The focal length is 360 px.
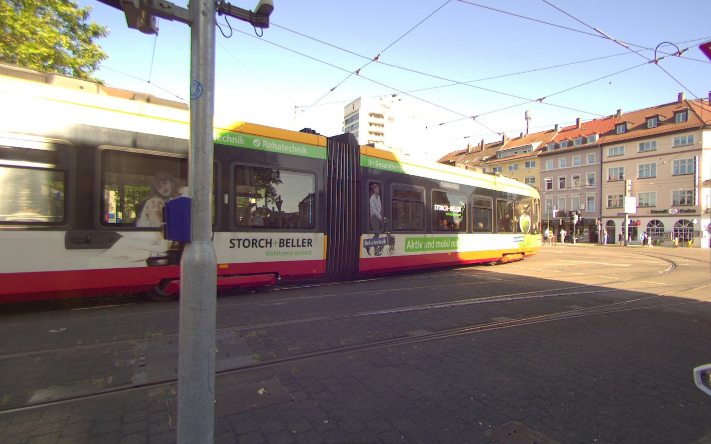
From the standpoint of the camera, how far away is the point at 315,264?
7899 millimetres

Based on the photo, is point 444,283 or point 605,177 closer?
point 444,283

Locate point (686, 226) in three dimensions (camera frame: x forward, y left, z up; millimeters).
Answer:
(48357, -43503, -254)

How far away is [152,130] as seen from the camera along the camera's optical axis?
19.8 ft

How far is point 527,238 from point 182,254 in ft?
46.4

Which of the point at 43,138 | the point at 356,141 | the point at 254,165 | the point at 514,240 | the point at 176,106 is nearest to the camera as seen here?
the point at 176,106

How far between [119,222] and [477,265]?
1084 cm

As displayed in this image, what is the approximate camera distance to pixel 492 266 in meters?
12.9

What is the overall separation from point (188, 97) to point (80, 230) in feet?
16.9

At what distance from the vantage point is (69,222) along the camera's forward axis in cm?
544

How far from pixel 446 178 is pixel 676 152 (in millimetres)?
52794

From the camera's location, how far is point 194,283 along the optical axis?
6481mm

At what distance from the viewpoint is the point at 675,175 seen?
47.0m

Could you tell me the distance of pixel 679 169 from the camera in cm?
4677

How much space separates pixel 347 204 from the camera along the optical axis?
8.56 m

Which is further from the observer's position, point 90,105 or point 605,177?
point 605,177

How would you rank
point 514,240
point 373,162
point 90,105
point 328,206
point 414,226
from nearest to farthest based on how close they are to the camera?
point 90,105
point 328,206
point 373,162
point 414,226
point 514,240

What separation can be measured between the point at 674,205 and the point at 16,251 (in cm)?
6201

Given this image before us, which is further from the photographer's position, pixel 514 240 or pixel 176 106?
pixel 514 240

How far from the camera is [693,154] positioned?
45472 mm

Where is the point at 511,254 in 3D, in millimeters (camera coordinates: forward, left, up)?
(14619, -6165, -1164)

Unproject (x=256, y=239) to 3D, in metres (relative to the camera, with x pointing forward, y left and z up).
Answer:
(7.09, 1.97, -0.27)

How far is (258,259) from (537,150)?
66.3 m
